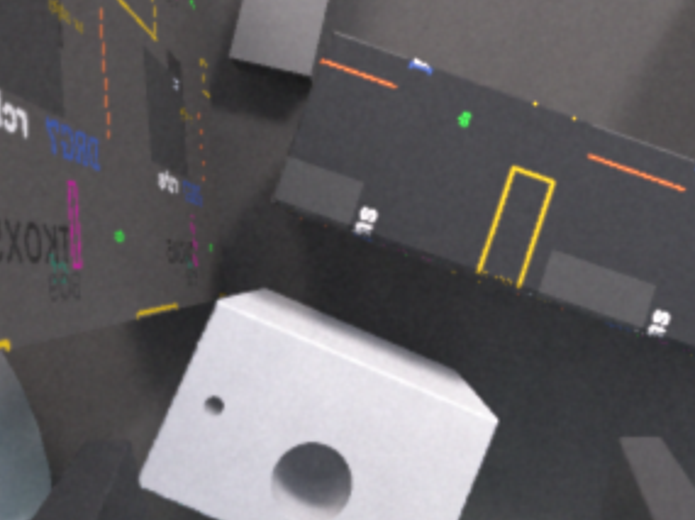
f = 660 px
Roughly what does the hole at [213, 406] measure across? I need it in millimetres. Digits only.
4

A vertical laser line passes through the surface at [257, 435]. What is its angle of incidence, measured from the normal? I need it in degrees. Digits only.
0

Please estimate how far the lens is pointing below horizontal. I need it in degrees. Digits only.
89

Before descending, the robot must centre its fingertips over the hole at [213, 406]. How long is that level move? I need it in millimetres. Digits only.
34

